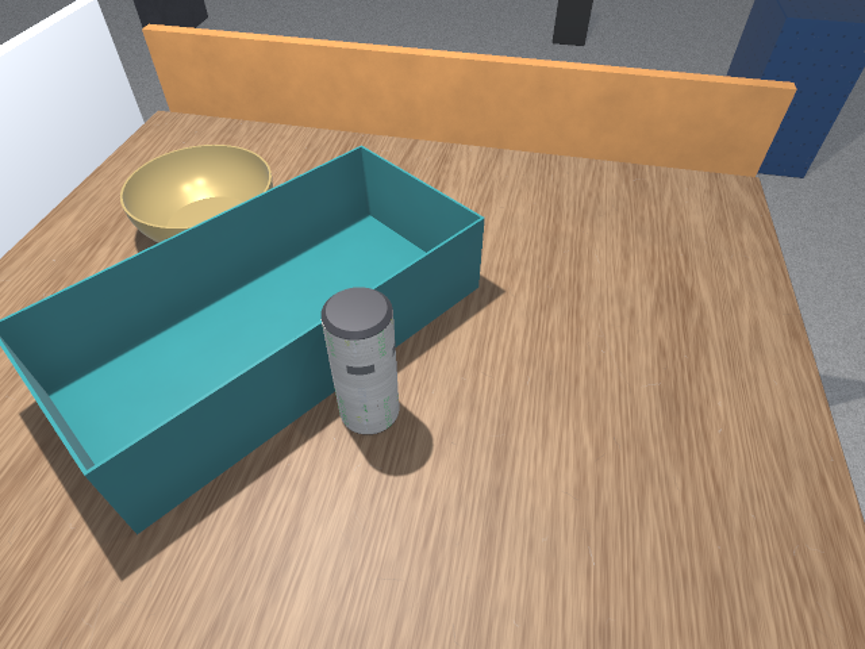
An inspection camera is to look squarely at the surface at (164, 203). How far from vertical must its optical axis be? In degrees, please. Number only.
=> 46
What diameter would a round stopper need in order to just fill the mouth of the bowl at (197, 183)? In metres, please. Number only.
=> 0.159
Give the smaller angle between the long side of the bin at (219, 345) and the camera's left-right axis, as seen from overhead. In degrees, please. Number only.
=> 45
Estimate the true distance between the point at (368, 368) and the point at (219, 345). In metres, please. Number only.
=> 0.212
